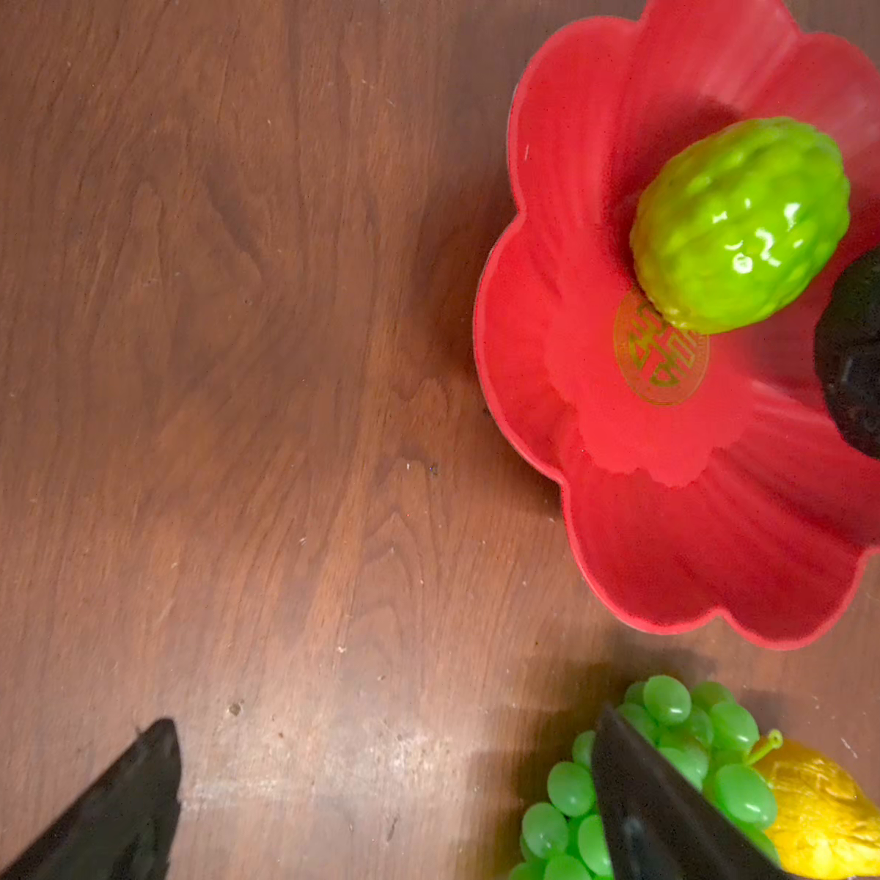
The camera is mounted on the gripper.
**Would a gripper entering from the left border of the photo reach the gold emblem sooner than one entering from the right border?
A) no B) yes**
A

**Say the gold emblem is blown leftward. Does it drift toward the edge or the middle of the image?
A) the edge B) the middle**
B

